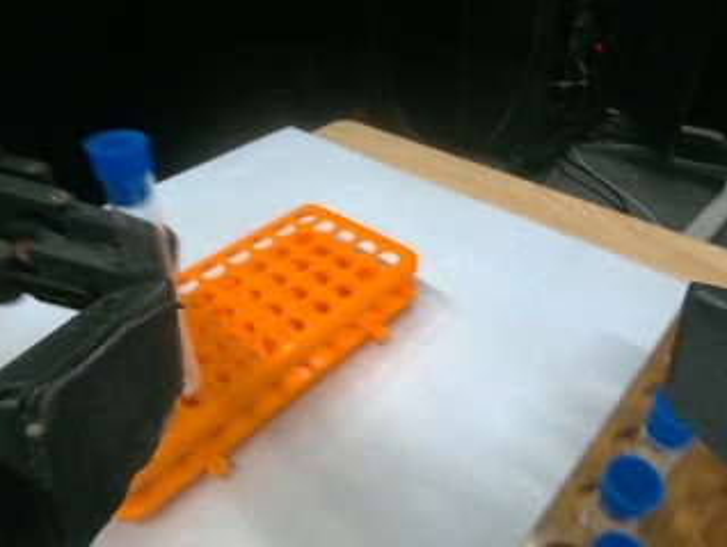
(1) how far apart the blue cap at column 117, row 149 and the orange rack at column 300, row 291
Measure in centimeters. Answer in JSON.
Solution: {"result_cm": 20}
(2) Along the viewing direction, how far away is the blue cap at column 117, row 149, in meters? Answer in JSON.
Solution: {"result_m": 0.14}
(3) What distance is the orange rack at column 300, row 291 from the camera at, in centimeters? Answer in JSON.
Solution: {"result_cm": 34}
